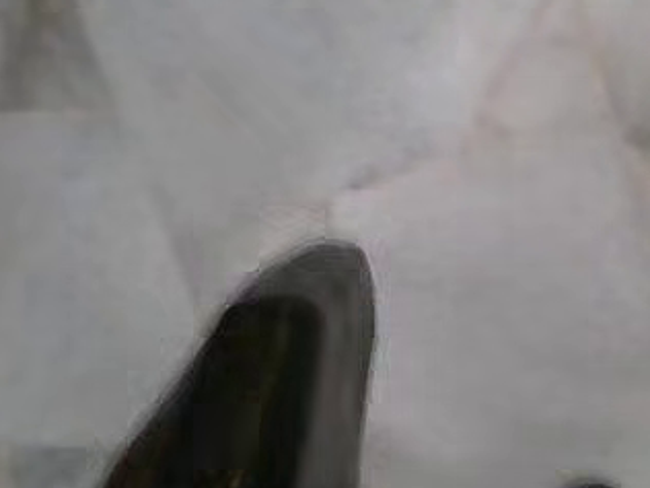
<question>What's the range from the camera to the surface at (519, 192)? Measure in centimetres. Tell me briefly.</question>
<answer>That's 64.7 centimeters.</answer>
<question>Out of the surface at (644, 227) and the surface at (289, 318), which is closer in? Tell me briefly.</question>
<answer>That's the surface at (289, 318).</answer>
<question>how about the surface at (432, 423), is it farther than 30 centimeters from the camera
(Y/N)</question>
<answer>Y</answer>
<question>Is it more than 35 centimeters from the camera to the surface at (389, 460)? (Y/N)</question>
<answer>Y</answer>
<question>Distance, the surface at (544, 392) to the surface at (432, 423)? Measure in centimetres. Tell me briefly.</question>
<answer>Approximately 9.2 centimeters.</answer>
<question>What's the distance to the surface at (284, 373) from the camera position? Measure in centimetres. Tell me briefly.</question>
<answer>Around 6.8 centimeters.</answer>
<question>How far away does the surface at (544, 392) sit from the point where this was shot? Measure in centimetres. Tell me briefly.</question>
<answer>The surface at (544, 392) sits about 62.8 centimeters away.</answer>
